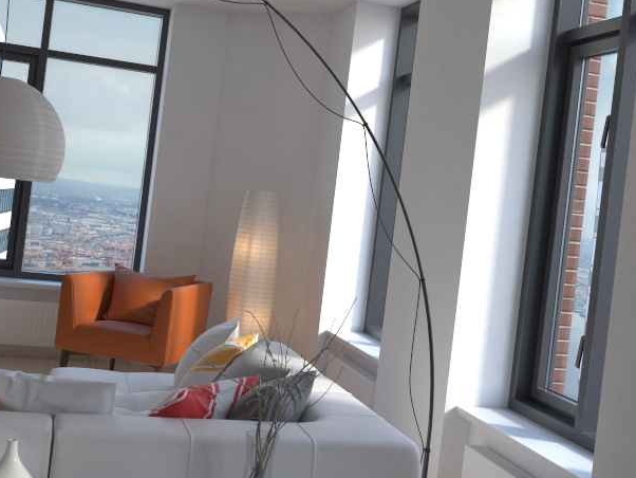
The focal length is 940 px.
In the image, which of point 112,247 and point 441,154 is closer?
point 441,154

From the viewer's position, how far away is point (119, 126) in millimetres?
8111

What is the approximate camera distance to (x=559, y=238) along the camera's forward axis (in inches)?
180

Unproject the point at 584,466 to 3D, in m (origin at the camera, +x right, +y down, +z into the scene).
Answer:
(1.05, 0.90, 3.70)

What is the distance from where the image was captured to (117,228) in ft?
26.8

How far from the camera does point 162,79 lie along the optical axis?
8035 mm

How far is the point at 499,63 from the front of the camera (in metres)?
4.56

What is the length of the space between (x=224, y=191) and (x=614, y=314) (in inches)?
193

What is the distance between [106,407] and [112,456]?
0.96 feet

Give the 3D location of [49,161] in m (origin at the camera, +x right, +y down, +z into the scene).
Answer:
(-1.13, -0.33, 3.98)

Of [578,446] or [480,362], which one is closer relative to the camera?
[578,446]

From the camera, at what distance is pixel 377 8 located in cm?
676

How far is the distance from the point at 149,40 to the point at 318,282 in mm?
2773

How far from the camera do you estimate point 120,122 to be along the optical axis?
26.6 feet

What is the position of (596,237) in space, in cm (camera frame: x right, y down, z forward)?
(122, -1, 406)

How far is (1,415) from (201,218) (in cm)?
489

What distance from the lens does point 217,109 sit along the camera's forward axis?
785 centimetres

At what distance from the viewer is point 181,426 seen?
316 centimetres

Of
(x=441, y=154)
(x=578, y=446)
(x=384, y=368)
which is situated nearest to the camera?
(x=578, y=446)

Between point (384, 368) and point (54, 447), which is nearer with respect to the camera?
point (54, 447)

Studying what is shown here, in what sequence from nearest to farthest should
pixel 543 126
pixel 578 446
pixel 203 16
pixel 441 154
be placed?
pixel 578 446 → pixel 543 126 → pixel 441 154 → pixel 203 16

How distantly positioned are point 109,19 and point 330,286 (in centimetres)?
314

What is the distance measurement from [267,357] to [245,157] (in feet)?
12.4
